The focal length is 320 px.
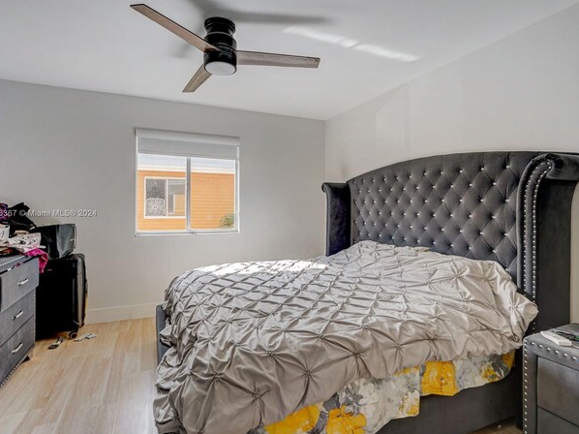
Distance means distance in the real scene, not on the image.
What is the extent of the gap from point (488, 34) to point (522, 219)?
4.31ft

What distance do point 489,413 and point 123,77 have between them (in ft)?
12.3

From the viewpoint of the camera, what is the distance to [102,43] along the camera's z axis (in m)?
2.29

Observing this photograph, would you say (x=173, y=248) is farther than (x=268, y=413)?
Yes

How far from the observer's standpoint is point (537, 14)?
1.98 m

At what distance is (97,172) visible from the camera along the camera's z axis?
10.9ft

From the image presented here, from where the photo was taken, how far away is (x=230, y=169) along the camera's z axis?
13.1ft

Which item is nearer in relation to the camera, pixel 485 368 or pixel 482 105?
pixel 485 368

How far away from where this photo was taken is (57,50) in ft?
7.90

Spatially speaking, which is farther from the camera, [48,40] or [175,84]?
[175,84]

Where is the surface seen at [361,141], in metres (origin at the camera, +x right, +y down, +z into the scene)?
(0.84, -0.88, 3.69)

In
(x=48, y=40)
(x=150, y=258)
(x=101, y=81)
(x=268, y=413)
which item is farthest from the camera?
(x=150, y=258)

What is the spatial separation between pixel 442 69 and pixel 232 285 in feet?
8.12

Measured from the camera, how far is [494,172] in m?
2.17

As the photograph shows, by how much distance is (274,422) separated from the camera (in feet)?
3.77

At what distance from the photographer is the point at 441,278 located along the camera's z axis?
2101 mm

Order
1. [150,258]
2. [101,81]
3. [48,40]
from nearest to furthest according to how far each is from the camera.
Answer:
[48,40] < [101,81] < [150,258]

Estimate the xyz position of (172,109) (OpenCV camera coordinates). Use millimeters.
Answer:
(-1357, -1244, 3619)

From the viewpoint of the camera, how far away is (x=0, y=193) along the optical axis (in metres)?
2.98

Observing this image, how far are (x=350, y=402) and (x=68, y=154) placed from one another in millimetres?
3475

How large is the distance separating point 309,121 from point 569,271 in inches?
129

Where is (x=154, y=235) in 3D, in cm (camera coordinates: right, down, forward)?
(-155, 22, 358)

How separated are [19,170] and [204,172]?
71.5 inches
